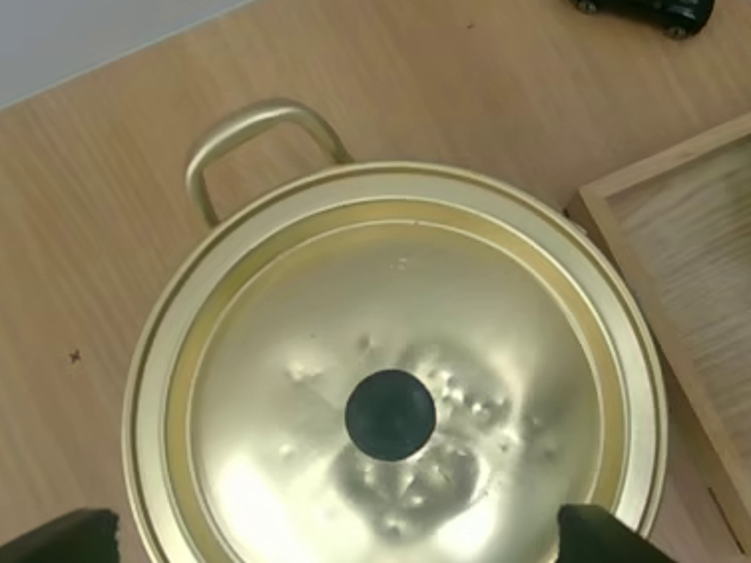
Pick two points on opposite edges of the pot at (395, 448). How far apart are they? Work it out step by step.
Actual span ~ 17.2 cm
Edges: (136, 353), (653, 514)
Span in pixels = sqrt((653 - 136)**2 + (514 - 353)**2) = 541 px
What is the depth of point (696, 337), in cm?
32.0
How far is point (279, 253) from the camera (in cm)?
26.1
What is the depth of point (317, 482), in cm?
24.3
